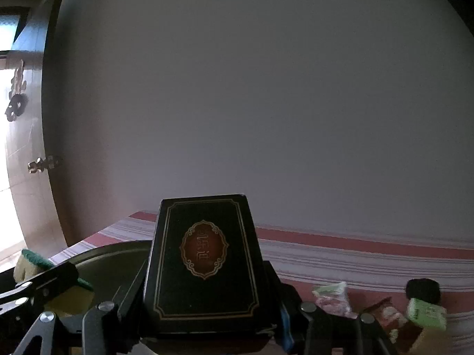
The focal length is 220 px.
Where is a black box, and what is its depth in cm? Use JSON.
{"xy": [204, 258], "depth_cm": 9.2}
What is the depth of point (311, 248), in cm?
35.4
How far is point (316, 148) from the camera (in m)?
0.363
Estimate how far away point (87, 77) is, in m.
0.577
